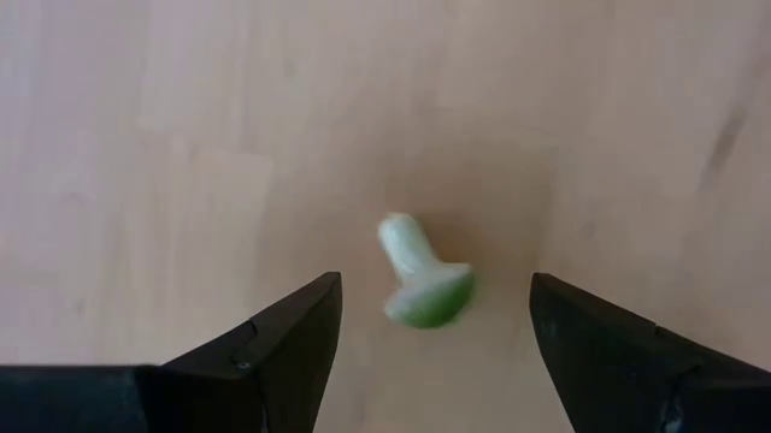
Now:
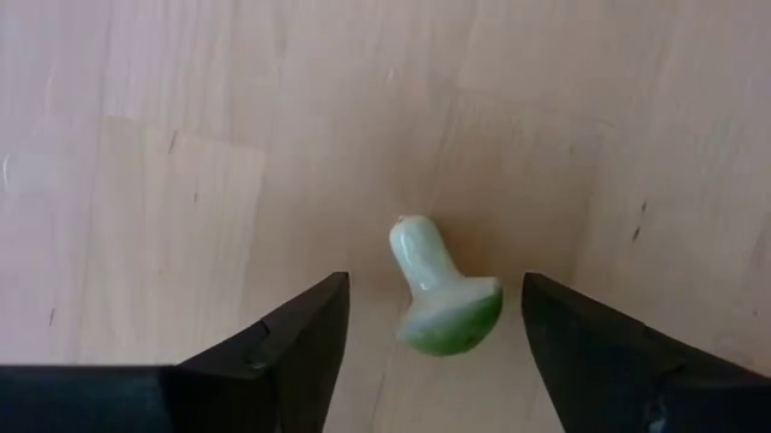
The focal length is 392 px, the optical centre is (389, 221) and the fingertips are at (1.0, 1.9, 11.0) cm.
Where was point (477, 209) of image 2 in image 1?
[452, 207]
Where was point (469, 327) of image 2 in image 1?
[448, 304]
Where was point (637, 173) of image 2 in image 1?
[584, 176]
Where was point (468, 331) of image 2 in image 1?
[447, 307]
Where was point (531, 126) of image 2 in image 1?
[496, 137]
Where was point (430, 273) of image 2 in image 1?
[414, 261]
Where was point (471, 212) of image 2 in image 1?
[447, 209]
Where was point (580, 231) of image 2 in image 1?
[538, 225]
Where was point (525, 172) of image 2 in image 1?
[492, 175]
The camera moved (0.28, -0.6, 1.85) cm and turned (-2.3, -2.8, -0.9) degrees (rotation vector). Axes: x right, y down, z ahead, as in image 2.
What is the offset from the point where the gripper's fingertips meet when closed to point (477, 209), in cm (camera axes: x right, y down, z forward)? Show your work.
Same point in image 1: (452, 207)
Lens distortion: small
With the camera's turn undone = (452, 207) rotated by (2.3, 2.8, 0.9) degrees = (472, 192)
Disparity in y = 192 - 209 = -17 px
Pixels from centre = 192 - 221 = -29 px
Depth = (focal length × move down - pixels from centre × move ahead) / disparity = (392 × (-0.6) - (-29) × 1.85) / (-17) = (-235.2 - (-53.65)) / (-17) = -181.55 / (-17) = 10.7 cm
Right of the camera = (x - centre x) × depth / focal length = (477 - 389) × 10.7 / 392 = 2.4 cm
Down from the camera = (y - centre y) × depth / focal length = (209 - 221) × 10.7 / 392 = -0.3 cm
From the fingertips = (right, down, depth) - fingertips = (2.4, -0.3, 10.7) - (1.0, 1.9, 11.0) = (1.4, -2.2, -0.3) cm
Between the fingers? no
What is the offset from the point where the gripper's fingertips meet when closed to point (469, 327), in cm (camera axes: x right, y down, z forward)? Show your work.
Same point in image 1: (448, 304)
Lens distortion: small
With the camera's turn undone = (448, 304) rotated by (2.3, 2.8, 0.9) degrees = (466, 289)
Disparity in y = 289 - 327 = -38 px
Pixels from centre = 289 - 221 = 68 px
Depth = (focal length × move down - pixels from centre × move ahead) / disparity = (392 × (-0.6) - 68 × 1.85) / (-38) = (-235.2 - 125.8) / (-38) = -361 / (-38) = 9.5 cm
Right of the camera = (x - centre x) × depth / focal length = (469 - 389) × 9.5 / 392 = 1.9 cm
Down from the camera = (y - centre y) × depth / focal length = (327 - 221) × 9.5 / 392 = 2.6 cm
From the fingertips = (right, down, depth) - fingertips = (1.9, 2.6, 9.5) - (1.0, 1.9, 11.0) = (0.9, 0.7, -1.5) cm
Between the fingers? yes
